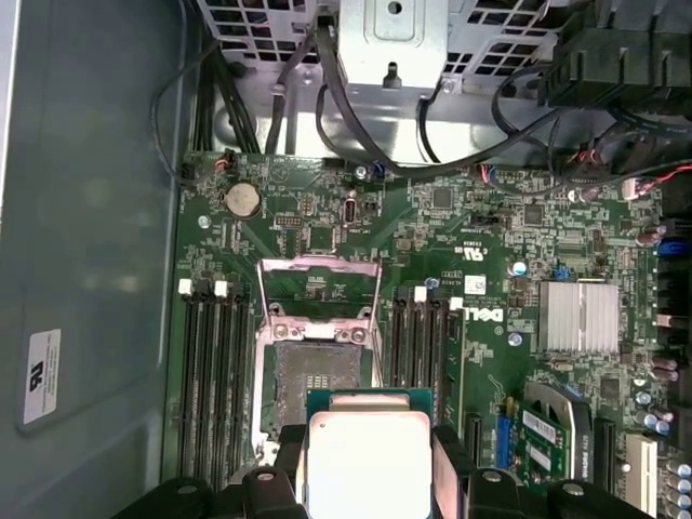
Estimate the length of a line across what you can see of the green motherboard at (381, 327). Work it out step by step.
True size ~ 30.1 cm
Opposite edges: (171, 318), (655, 339)
Size in the image = sqrt((655 - 171)**2 + (339 - 318)**2) = 484 px
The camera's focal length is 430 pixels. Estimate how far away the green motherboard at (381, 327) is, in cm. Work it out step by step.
Distance = focal length * true size / size in the image = 430 * 30.1 / 484 = 26.7 cm
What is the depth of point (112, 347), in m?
0.198
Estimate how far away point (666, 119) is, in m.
0.262
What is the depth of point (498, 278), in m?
0.267
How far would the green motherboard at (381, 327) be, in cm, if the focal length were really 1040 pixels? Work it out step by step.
Distance = focal length * true size / size in the image = 1040 * 30.1 / 484 = 64.7 cm
